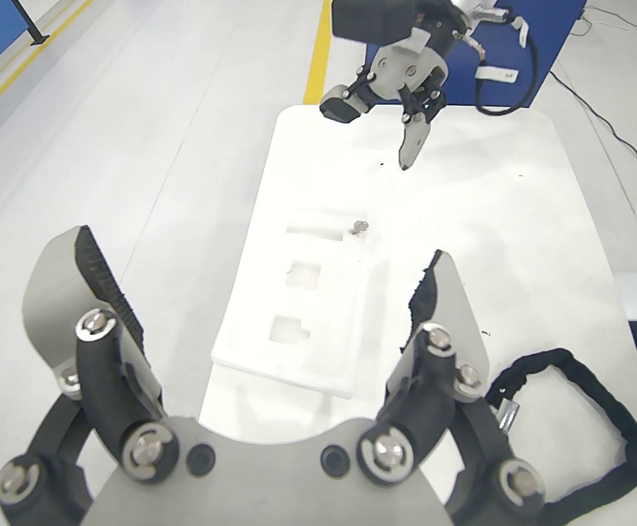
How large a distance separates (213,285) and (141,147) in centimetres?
96.8

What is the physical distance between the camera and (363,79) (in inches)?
13.75

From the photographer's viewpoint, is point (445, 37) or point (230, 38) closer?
point (445, 37)

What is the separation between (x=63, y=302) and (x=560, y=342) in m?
0.586

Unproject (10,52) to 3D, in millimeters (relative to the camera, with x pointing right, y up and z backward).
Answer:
(-2601, 1788, -2068)

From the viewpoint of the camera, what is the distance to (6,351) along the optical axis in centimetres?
105.0

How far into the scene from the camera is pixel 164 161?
149.4cm

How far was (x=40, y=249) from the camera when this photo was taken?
4.152 feet

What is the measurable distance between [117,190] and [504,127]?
5.132 ft

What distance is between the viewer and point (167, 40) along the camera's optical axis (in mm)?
2056

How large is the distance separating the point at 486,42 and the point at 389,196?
0.406 m

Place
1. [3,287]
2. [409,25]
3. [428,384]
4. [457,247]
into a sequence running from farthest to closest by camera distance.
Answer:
[3,287] > [457,247] > [409,25] > [428,384]

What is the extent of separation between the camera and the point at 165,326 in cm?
111.1

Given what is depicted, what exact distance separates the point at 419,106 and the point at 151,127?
1.777 metres

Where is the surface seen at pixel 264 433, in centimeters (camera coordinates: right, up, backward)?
(-7.1, -22.5, -42.2)

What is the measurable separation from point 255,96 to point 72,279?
1.908 meters

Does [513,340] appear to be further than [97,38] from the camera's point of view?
No

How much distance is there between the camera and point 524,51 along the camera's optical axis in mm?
670

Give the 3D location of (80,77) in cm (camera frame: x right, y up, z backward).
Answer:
(-170.6, 134.0, -191.1)

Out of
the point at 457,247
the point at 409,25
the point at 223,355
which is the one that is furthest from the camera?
the point at 457,247

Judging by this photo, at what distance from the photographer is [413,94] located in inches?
12.67

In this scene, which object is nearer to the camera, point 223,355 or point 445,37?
point 445,37

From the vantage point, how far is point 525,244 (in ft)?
1.836
